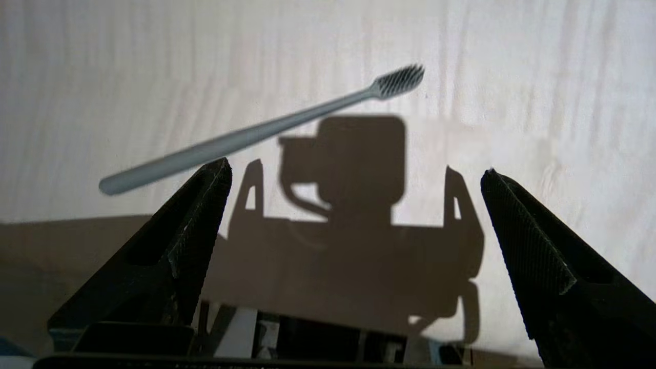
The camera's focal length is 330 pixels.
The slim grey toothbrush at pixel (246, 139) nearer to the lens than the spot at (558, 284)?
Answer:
No.
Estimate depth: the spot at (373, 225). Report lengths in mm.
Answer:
The camera is 183 millimeters from the spot at (373, 225).
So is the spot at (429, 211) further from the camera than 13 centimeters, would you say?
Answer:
Yes.
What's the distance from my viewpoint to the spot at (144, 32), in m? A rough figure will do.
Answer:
The camera is 0.18 meters from the spot at (144, 32).
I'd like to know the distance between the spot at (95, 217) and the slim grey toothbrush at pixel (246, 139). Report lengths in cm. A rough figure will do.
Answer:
10 centimeters or so.
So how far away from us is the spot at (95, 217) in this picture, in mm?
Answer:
191 millimeters, roughly.
